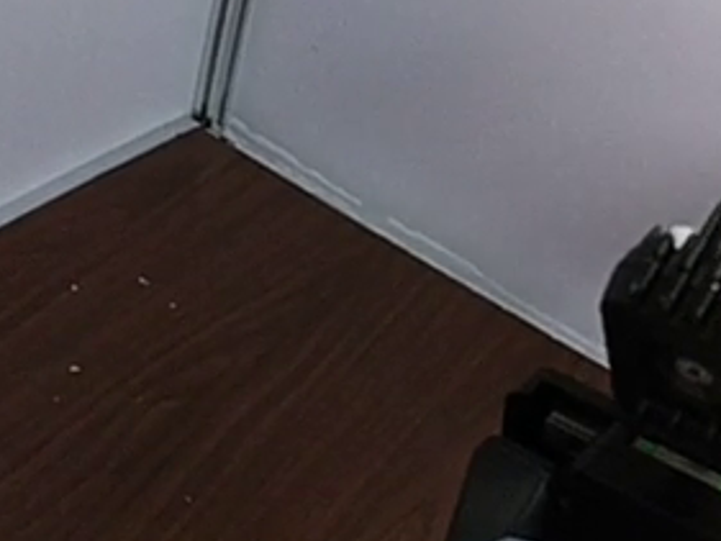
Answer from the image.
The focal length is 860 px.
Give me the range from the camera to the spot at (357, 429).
around 25.2 inches

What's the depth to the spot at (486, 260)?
around 33.2 inches

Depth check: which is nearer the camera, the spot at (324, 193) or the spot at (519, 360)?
the spot at (519, 360)

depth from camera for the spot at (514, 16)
around 28.3 inches

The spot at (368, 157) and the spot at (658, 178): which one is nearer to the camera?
the spot at (658, 178)

